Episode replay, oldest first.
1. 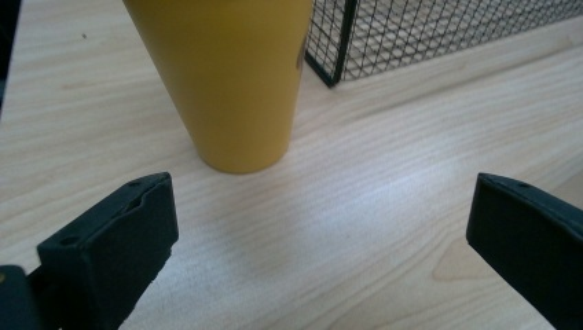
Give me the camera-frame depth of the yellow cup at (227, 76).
The range from the camera to the yellow cup at (227, 76) is 11.9 centimetres.
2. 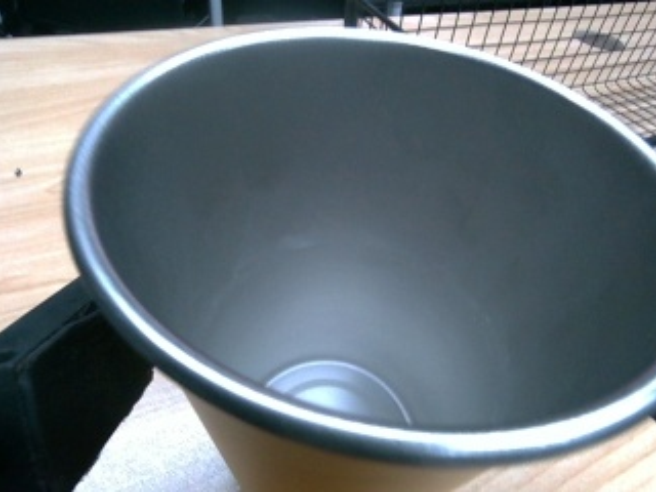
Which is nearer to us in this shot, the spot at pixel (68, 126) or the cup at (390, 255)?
Comparing how far the spot at pixel (68, 126) and the cup at (390, 255) are from the camera, the nearer is the cup at (390, 255).
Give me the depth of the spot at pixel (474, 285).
Relative to the camera, the spot at pixel (474, 285) sits at a depth of 9.8 centimetres.
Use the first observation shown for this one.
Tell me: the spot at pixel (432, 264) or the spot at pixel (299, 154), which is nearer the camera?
In the comparison between the spot at pixel (432, 264) and the spot at pixel (299, 154), the closer to the camera is the spot at pixel (432, 264).
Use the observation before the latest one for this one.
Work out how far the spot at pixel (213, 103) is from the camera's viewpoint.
From where the picture was taken, the spot at pixel (213, 103) is about 13.2 centimetres away.
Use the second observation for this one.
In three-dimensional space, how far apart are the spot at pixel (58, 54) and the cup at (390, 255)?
Measured in 3D, the distance from the spot at pixel (58, 54) to the cup at (390, 255) is 31.5 centimetres.
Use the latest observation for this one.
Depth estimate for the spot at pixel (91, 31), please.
The spot at pixel (91, 31) appears at a camera distance of 145.2 centimetres.
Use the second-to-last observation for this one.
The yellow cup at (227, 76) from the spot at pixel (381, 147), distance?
In the real scene, the yellow cup at (227, 76) and the spot at pixel (381, 147) are separated by 11.7 centimetres, point to point.
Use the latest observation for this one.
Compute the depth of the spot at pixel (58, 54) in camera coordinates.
The camera depth at the spot at pixel (58, 54) is 30.8 centimetres.
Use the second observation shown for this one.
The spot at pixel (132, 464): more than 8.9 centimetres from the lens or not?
yes
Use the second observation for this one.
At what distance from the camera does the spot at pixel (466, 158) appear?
The camera depth at the spot at pixel (466, 158) is 9.0 centimetres.
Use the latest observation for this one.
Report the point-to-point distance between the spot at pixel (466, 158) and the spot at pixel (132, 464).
The distance of the spot at pixel (466, 158) from the spot at pixel (132, 464) is about 13.1 centimetres.
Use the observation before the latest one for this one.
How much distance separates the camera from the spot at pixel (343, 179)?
In camera coordinates, the spot at pixel (343, 179) has a depth of 18.0 centimetres.
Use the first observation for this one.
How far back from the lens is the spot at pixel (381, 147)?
The estimated depth of the spot at pixel (381, 147) from the camera is 19.6 centimetres.
